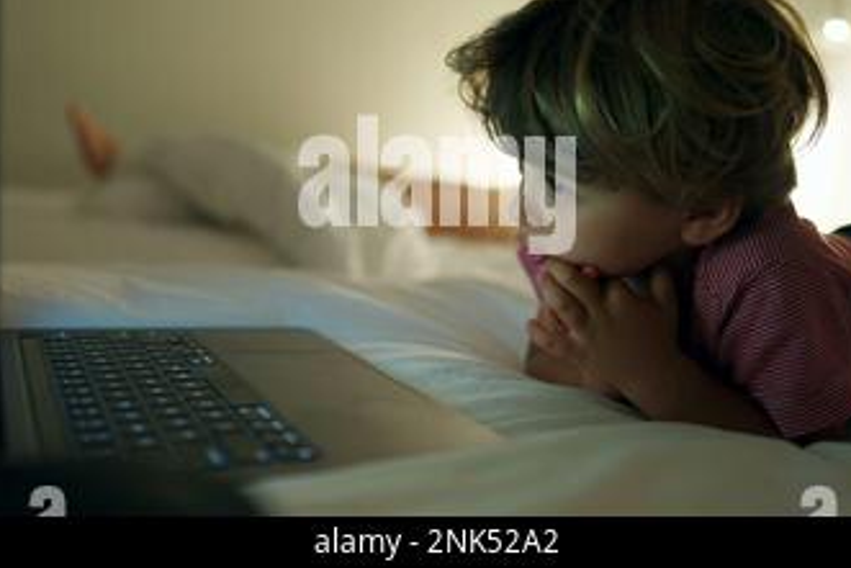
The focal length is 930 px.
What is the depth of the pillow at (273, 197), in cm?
99.9
